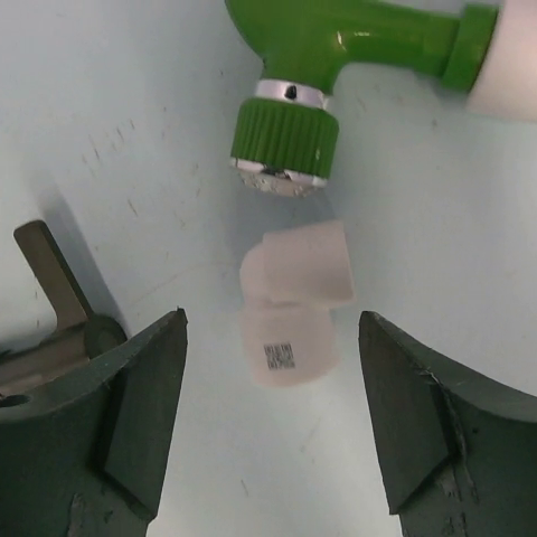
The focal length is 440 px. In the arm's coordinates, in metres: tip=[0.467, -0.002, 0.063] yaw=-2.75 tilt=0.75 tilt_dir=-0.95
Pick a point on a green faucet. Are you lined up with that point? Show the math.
Green faucet: pixel (329, 62)
Spot straight below the gripper: (281, 308)
Error right in the picture: about 0.017 m
Error up in the picture: about 0.087 m
Picture right, in the arm's axes = (cos(yaw), sin(yaw)) = (cos(-2.75), sin(-2.75)) = (-0.924, -0.382)
Picture up, in the arm's axes = (-sin(yaw), cos(yaw)) = (0.382, -0.924)
Move = error right * picture right + error up * picture up = 0.017 * (-0.924, -0.382) + 0.087 * (0.382, -0.924) = (0.018, -0.087) m
Goal = tip + move = (0.467, -0.002) + (0.018, -0.087) = (0.485, -0.089) m
Length of the move = sqrt(0.018^2 + (-0.087)^2) = 0.089 m
Lined up (within 0.02 m)? 0.089 >= 0.02, so no
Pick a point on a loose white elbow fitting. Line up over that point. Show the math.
Loose white elbow fitting: pixel (293, 304)
Spot straight below the gripper: (281, 308)
Error right in the picture: about 0.004 m
Error up in the picture: about 0.002 m
Picture right, in the arm's axes = (cos(yaw), sin(yaw)) = (cos(-2.75), sin(-2.75)) = (-0.924, -0.382)
Picture up, in the arm's axes = (-sin(yaw), cos(yaw)) = (0.382, -0.924)
Move = error right * picture right + error up * picture up = 0.004 * (-0.924, -0.382) + 0.002 * (0.382, -0.924) = (-0.003, -0.003) m
Goal = tip + move = (0.467, -0.002) + (-0.003, -0.003) = (0.464, -0.005) m
Length of the move = sqrt((-0.003)^2 + (-0.003)^2) = 0.004 m
Lined up already (within 0.02 m)? 0.004 < 0.02, so yes
